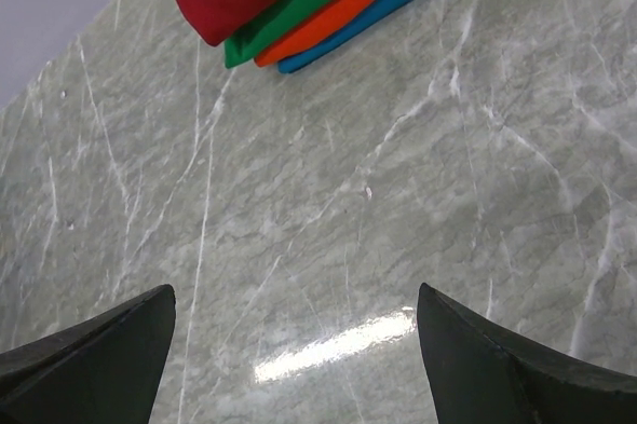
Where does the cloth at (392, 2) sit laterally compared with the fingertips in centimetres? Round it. From here, 6 cm right.
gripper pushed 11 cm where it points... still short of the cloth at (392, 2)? Yep.
